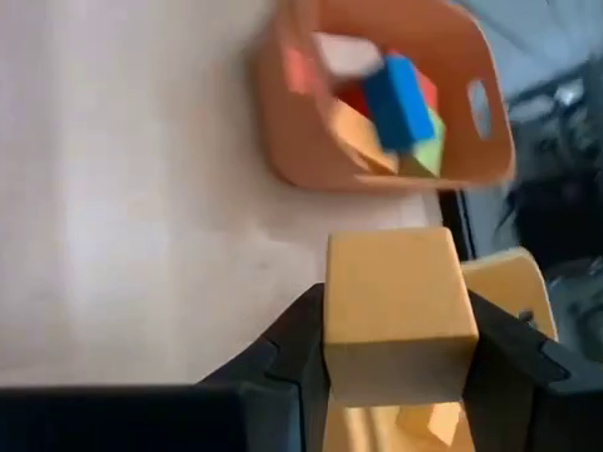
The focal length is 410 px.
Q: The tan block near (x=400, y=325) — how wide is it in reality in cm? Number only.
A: 3.0
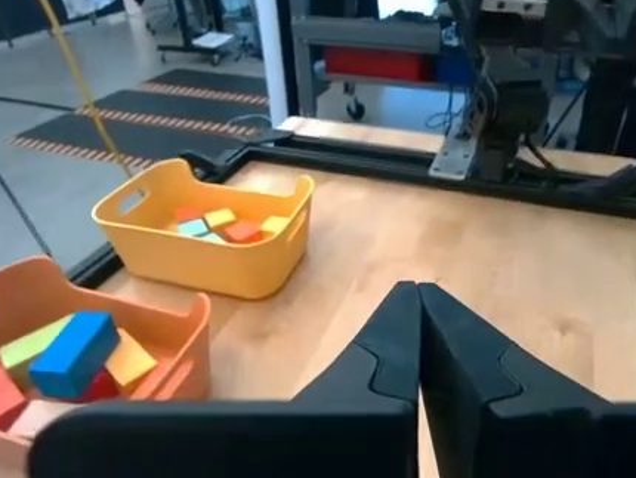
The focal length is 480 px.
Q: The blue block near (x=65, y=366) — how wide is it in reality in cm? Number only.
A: 3.8
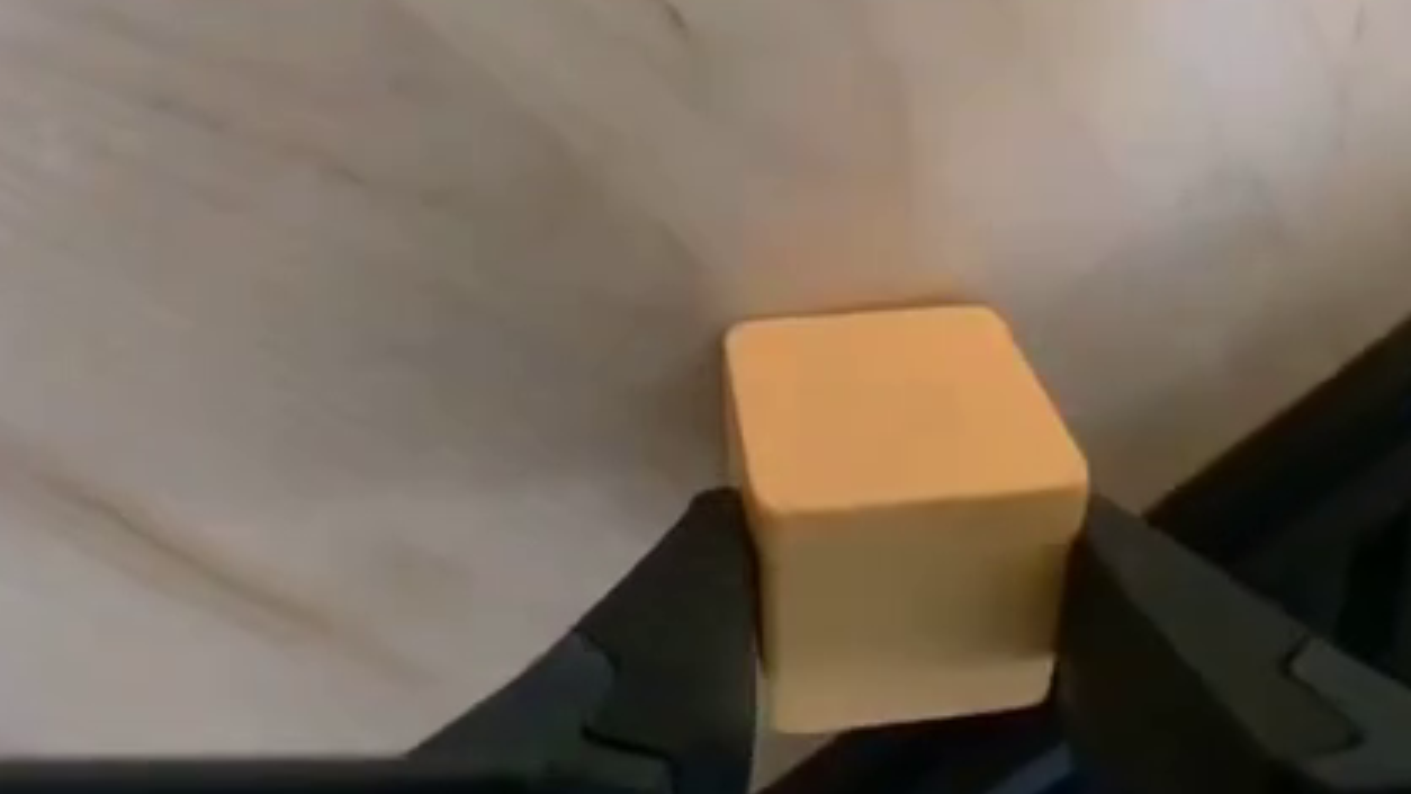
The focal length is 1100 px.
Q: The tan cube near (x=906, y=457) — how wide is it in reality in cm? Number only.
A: 2.8
